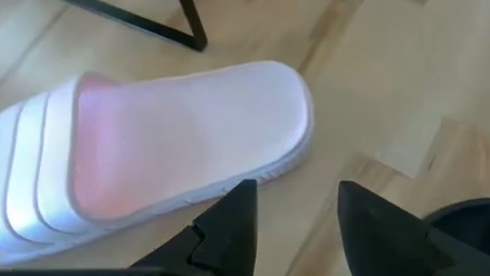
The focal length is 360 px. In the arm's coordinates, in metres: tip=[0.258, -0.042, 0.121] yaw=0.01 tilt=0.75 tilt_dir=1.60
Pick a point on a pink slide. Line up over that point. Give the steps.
Pink slide: pixel (15, 196)
Spot straight below the gripper: (287, 241)
Offset right in the image ~ -0.155 m
Offset up in the image ~ 0.021 m
Image right, in the arm's axes = (cos(yaw), sin(yaw)) = (cos(0.01), sin(0.01)) = (1.000, 0.010)
Image up, in the arm's axes = (-sin(yaw), cos(yaw)) = (-0.010, 1.000)
Move = offset right * image right + offset up * image up = -0.155 * (1.000, 0.010) + 0.021 * (-0.010, 1.000) = (-0.155, 0.019) m
Goal = tip + move = (0.258, -0.042) + (-0.155, 0.019) = (0.103, -0.023) m
Distance to move = sqrt((-0.155)**2 + 0.019**2) = 0.156 m
Lined up already (within 0.02 m)? 0.156 >= 0.02, so no
